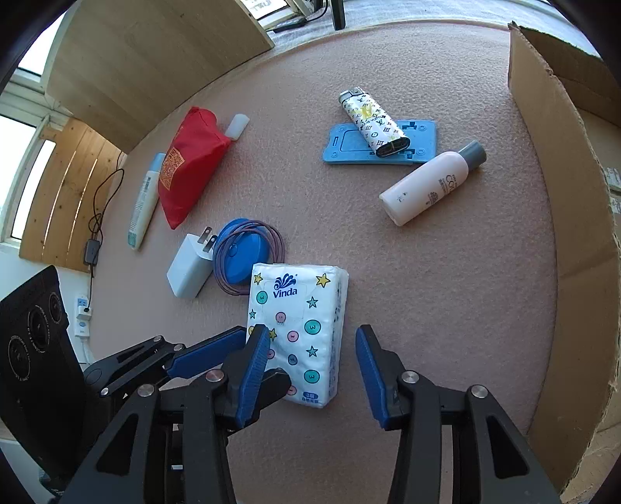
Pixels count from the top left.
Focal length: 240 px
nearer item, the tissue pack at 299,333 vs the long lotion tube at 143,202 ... the tissue pack
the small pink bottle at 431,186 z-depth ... 11 centimeters
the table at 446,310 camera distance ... 11 centimeters
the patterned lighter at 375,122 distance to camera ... 13 centimeters
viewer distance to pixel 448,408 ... 6 centimeters
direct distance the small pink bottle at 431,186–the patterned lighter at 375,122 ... 6 centimeters
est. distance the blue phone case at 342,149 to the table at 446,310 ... 12 centimeters
